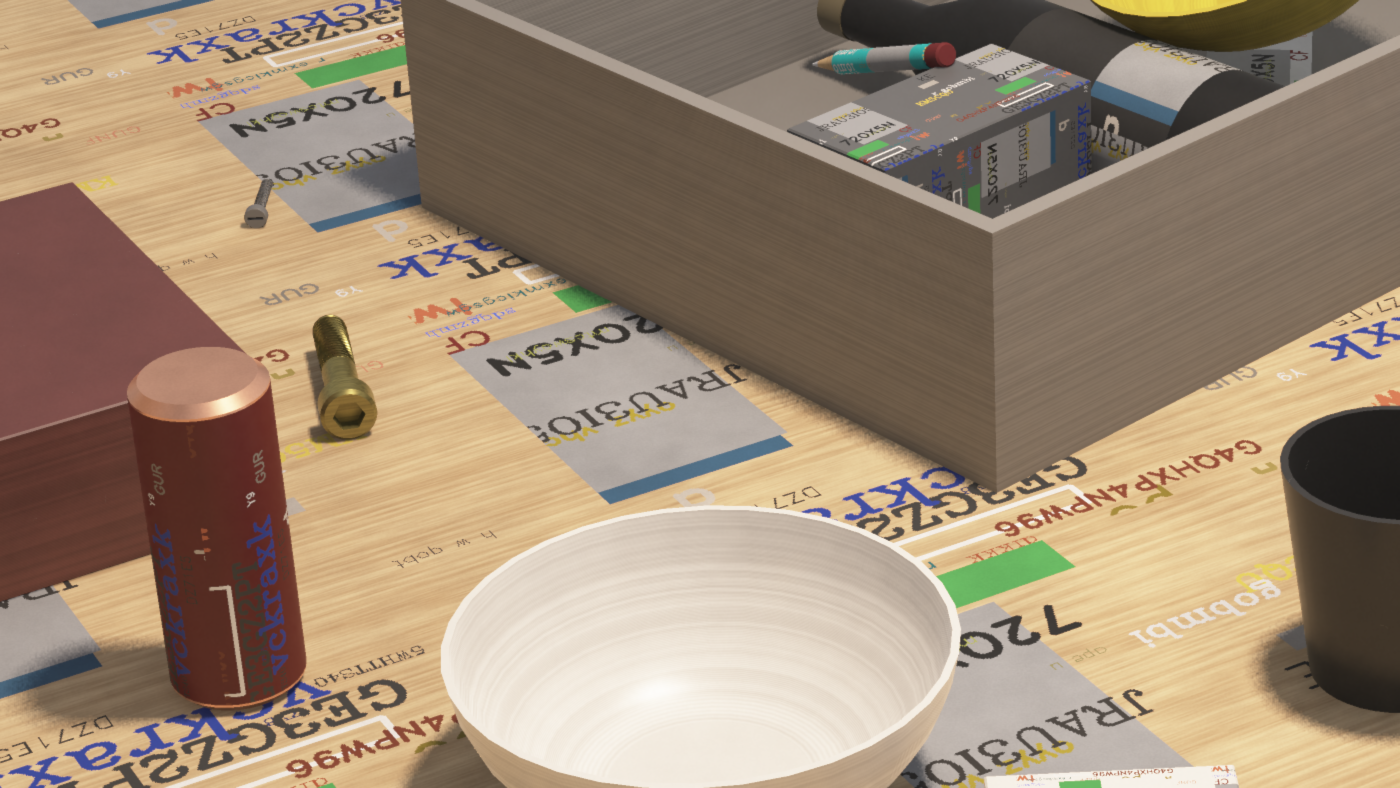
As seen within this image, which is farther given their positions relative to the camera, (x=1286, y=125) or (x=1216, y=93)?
(x=1216, y=93)

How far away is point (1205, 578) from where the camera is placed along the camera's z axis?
1.400 m

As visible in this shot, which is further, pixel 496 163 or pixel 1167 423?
pixel 496 163

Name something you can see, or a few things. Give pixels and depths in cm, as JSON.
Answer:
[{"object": "can", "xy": [218, 526], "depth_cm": 131.2}]

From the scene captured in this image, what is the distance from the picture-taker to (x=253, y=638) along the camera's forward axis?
1.338 metres

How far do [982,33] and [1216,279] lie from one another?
24.9 cm

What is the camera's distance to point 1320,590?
1296 millimetres

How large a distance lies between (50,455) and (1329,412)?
0.538 metres

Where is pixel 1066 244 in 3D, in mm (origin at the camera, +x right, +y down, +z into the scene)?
(149, -61, 1443)

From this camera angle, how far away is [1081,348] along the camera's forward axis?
4.830 feet

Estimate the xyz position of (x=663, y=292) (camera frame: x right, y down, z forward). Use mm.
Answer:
(-17, -46, 1604)

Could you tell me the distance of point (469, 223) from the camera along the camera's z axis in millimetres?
1712

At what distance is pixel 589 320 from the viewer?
1.625 metres

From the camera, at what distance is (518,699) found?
1303 millimetres

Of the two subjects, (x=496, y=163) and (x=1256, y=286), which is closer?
(x=1256, y=286)

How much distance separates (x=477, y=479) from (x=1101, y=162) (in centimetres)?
35.6

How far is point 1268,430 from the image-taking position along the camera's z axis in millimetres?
1501

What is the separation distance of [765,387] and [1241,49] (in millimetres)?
308
